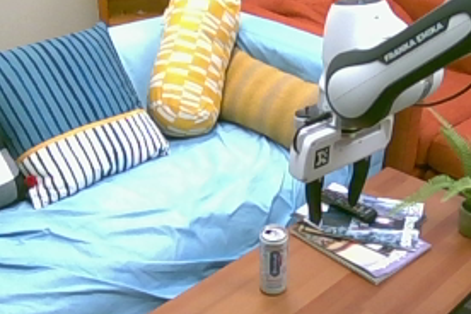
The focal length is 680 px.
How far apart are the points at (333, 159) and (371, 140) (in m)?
0.084
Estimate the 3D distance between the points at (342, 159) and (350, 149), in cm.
2.1
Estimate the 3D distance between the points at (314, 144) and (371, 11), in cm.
19.6
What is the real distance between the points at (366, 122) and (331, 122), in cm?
14.6
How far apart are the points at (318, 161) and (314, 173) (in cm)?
1.9
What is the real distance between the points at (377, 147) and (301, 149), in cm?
16.9
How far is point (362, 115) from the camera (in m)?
0.846
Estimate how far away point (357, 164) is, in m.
1.106
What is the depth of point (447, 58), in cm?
75.8
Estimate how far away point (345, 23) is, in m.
0.910
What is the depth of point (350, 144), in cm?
104.2
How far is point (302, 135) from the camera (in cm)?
97.9
